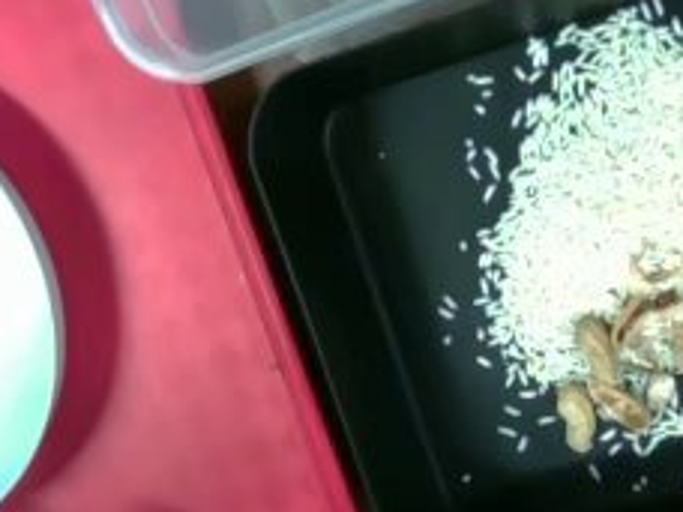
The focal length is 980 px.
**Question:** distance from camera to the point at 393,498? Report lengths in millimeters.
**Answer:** 338

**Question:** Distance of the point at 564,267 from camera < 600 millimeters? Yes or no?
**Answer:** Yes.

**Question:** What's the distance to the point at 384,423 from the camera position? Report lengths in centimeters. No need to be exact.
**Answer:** 34

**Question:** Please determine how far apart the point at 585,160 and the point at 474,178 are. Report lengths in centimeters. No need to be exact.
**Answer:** 4

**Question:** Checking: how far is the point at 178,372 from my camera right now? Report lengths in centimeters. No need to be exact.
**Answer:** 38

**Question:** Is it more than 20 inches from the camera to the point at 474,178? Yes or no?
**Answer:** No.

